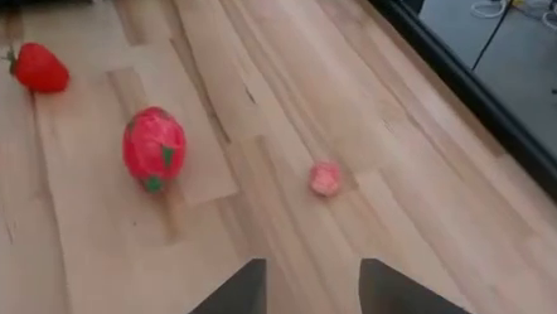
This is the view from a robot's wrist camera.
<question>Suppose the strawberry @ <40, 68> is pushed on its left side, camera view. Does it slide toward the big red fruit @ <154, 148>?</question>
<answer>yes</answer>
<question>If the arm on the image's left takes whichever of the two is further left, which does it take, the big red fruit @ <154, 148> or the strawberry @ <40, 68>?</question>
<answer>the strawberry</answer>
